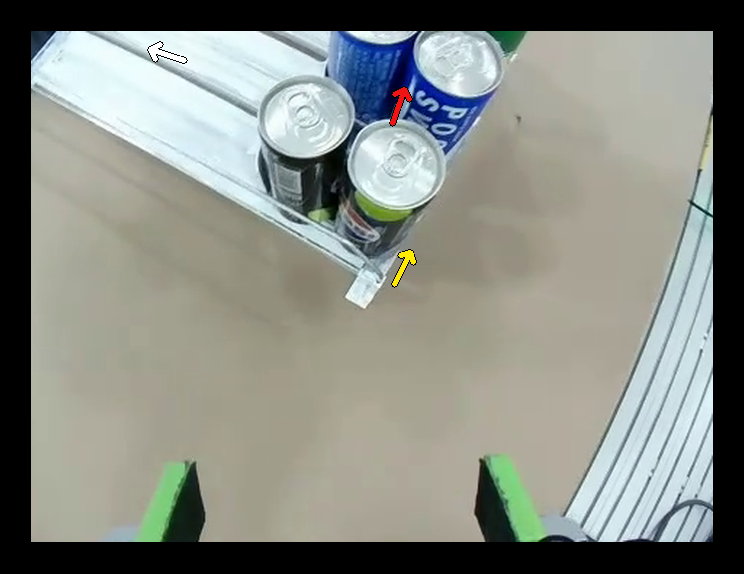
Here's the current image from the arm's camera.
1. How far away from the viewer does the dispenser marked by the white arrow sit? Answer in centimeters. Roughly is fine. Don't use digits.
Thirty-nine centimetres.
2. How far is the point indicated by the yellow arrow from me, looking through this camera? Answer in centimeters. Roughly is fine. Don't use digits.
Thirty-nine centimetres.
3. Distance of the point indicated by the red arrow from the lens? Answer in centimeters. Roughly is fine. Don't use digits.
Thirty centimetres.
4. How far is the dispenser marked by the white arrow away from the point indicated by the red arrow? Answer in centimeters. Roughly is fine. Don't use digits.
Twenty-five centimetres.
